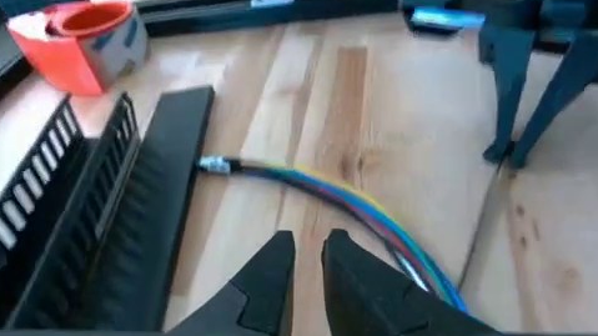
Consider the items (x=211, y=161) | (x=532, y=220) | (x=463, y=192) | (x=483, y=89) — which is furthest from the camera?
(x=483, y=89)

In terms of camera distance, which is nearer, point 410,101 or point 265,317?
point 265,317

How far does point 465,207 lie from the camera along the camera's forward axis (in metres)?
0.244

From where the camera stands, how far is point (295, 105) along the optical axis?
0.344 metres

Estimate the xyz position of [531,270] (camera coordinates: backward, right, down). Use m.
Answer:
(-0.211, 0.117, 0.052)

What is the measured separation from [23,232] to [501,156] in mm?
315

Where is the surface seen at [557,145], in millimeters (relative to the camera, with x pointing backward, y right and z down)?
(-269, 164, -14)

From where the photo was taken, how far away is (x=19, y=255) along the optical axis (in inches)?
9.70

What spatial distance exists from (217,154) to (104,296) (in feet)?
0.437

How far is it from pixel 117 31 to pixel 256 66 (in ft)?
0.506

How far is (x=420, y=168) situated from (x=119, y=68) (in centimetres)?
33.0

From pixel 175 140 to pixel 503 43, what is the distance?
0.238 m

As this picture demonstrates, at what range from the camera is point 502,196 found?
247mm

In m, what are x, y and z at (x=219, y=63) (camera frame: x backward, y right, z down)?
(-0.418, -0.084, -0.109)

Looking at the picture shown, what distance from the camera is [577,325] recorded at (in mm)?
190

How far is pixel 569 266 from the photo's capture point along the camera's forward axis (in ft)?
0.689

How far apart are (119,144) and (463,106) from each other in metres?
0.257

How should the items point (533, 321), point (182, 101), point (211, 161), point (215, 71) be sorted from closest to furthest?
point (533, 321), point (211, 161), point (182, 101), point (215, 71)

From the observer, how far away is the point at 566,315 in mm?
193

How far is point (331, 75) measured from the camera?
1.209ft

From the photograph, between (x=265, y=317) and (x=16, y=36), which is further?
(x=16, y=36)

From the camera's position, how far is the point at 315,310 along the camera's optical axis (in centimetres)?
21.1

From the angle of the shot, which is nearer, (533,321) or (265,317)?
(265,317)
